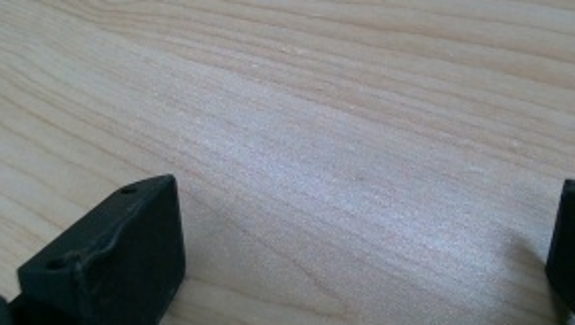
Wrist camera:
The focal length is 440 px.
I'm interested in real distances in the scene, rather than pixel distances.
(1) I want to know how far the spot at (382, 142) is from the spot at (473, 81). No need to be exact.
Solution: roughly 34 mm
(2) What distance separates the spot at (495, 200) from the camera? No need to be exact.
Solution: roughly 104 mm
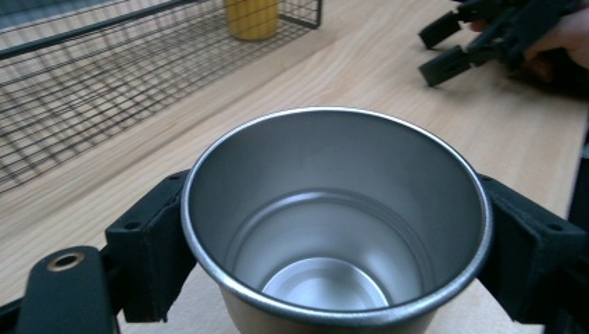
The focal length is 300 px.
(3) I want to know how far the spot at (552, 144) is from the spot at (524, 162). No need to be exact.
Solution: roughly 40 mm
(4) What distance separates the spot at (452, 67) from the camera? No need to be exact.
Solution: roughly 273 mm
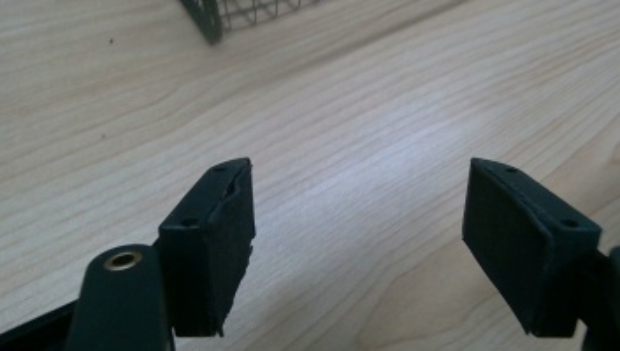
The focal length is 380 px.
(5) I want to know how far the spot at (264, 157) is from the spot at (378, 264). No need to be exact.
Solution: roughly 61 mm
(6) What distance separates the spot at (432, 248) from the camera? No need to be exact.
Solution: roughly 134 mm
